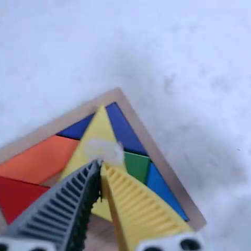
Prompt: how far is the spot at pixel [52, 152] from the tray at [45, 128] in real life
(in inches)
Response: About 0.7 inches

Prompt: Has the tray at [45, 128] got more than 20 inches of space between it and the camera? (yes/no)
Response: No

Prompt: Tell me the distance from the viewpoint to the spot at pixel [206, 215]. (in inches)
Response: About 7.0 inches

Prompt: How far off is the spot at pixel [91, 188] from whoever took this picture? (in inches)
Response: About 4.4 inches

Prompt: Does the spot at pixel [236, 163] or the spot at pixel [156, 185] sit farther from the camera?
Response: The spot at pixel [236, 163]

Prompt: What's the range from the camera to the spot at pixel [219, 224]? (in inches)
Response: About 7.0 inches

